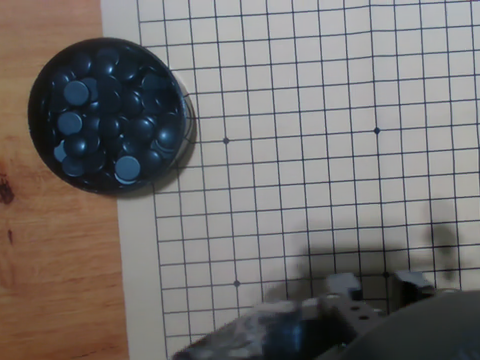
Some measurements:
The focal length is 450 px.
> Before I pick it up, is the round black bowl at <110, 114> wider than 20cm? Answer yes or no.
No.
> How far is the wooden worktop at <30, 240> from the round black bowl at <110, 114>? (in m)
It comes to 0.152m.
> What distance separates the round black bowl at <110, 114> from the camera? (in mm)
Around 386mm.
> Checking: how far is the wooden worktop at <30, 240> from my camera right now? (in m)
0.430m or so.
